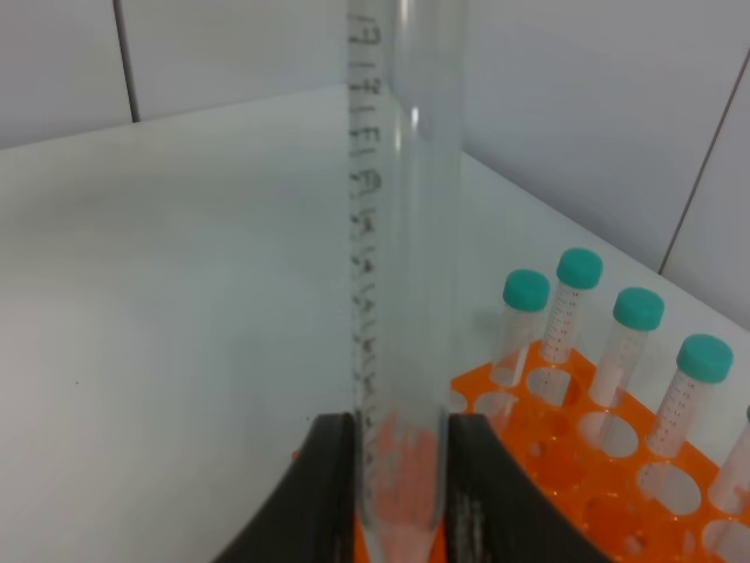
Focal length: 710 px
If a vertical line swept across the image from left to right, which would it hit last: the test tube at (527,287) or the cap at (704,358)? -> The cap
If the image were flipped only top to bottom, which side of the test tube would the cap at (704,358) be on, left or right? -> Right
